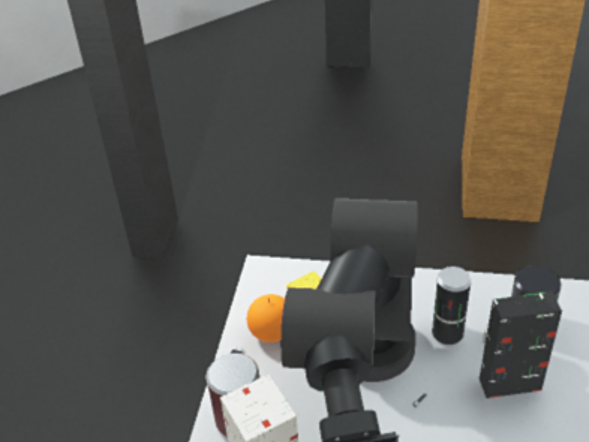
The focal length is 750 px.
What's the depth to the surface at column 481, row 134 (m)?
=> Approx. 2.38 m.
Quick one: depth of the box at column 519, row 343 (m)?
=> Approx. 1.06 m.
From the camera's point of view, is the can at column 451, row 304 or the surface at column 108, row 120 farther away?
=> The surface at column 108, row 120.
